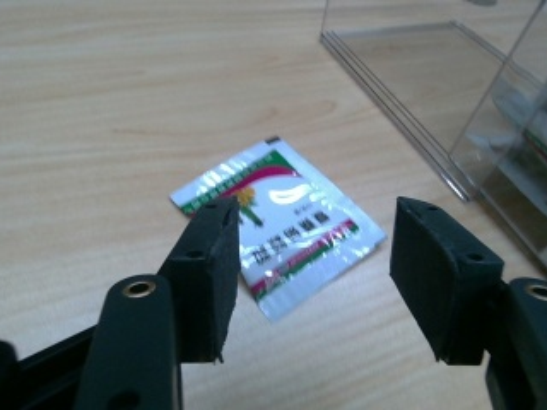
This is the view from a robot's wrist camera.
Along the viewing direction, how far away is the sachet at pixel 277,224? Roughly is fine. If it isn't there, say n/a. About 176 mm
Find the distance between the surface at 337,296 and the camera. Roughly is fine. About 160 mm
